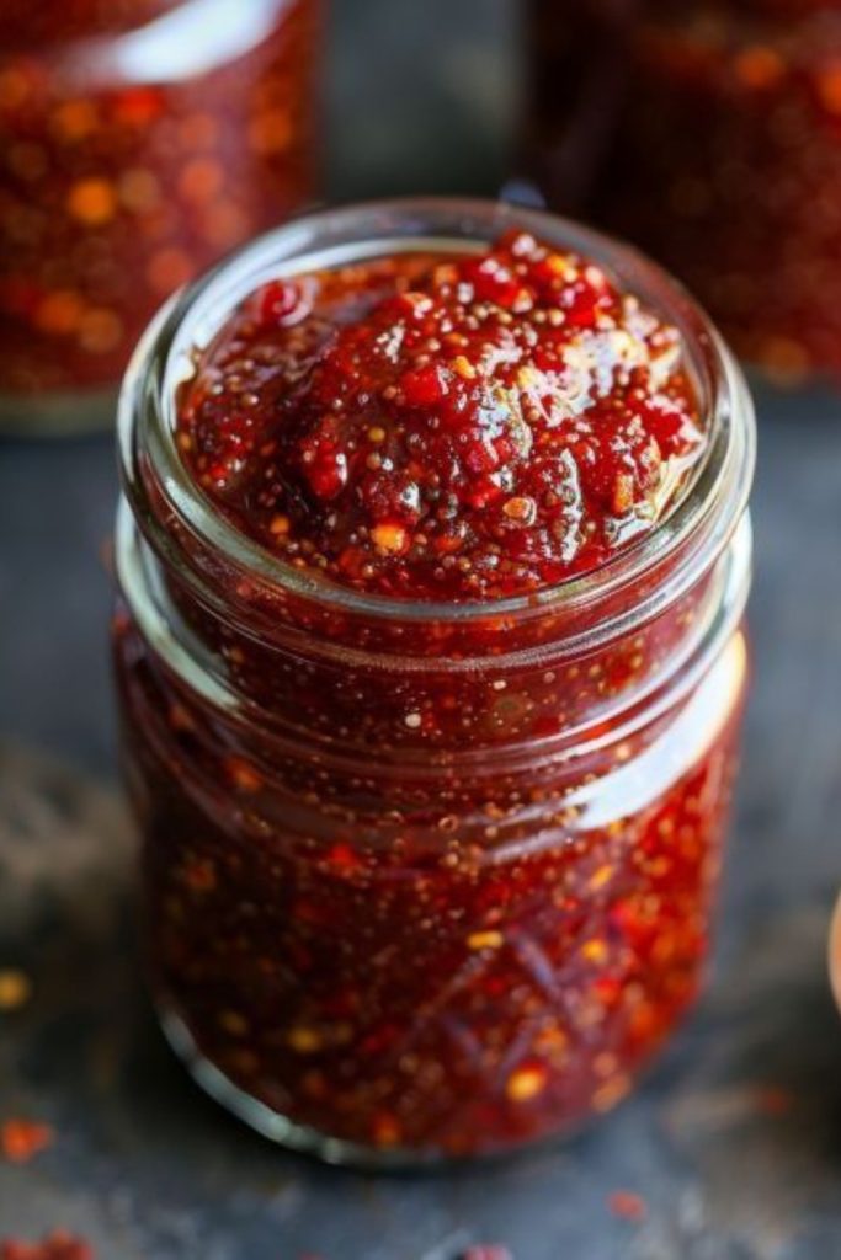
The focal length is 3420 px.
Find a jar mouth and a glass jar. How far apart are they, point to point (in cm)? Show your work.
Jar mouth: pixel (390, 239), depth ≈ 40.7 cm
Glass jar: pixel (425, 775), depth ≈ 37.7 cm
Gap across the image ≈ 6.3 cm
Depth gap = 40.7 − 37.7 = 3.0 cm
Total distance = √(gap across the image² + depth gap²) = √(6.3² + 3.0²) = 7.0 cm
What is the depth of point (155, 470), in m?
0.38
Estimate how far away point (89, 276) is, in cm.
48.5
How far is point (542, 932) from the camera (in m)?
0.40
